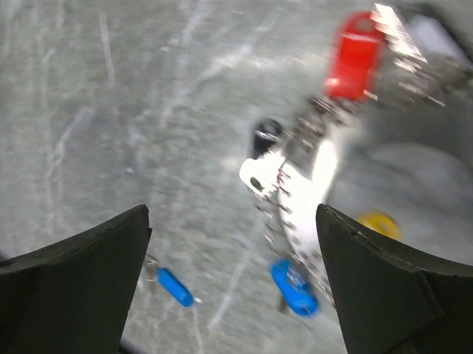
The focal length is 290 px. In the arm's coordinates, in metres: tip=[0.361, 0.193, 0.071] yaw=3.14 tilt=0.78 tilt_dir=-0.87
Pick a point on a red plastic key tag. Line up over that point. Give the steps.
Red plastic key tag: at (360, 40)
Going straight down, the gripper lands at: (281, 181)
Offset right in the image ≈ 0.043 m
Offset up in the image ≈ 0.084 m
Image right, in the arm's axes = (cos(yaw), sin(yaw)) = (cos(3.14), sin(3.14)) = (-1.000, 0.002)
Image up, in the arm's axes = (-sin(yaw), cos(yaw)) = (-0.002, -1.000)
Move = offset right × image right + offset up × image up = 0.043 × (-1.000, 0.002) + 0.084 × (-0.002, -1.000) = (-0.043, -0.084) m
New position = tip + move = (0.361, 0.193) + (-0.043, -0.084) = (0.318, 0.109) m
Distance to move = √((-0.043)² + (-0.084)²) = 0.094 m
Already lined up (within 0.02 m)? 0.094 ≥ 0.02, so no
